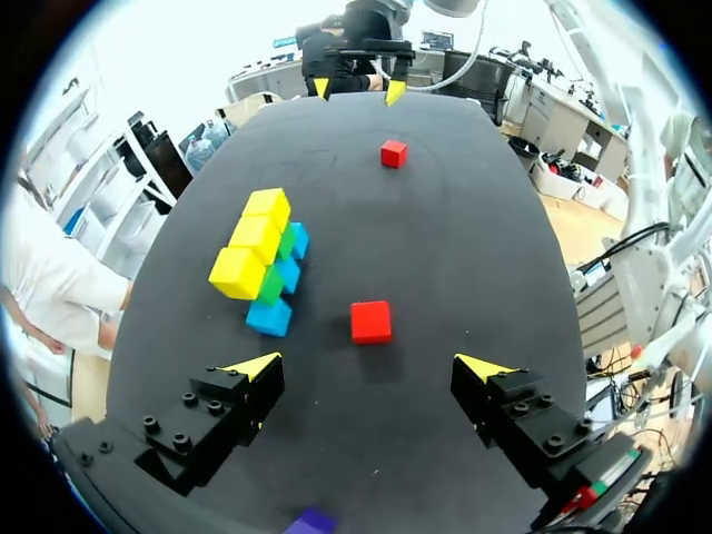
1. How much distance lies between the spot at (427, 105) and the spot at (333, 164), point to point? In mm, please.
352 millimetres.
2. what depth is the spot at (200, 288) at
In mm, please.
250 millimetres.
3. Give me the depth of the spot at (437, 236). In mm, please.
262 millimetres.
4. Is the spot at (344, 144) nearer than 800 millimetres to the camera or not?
Yes.
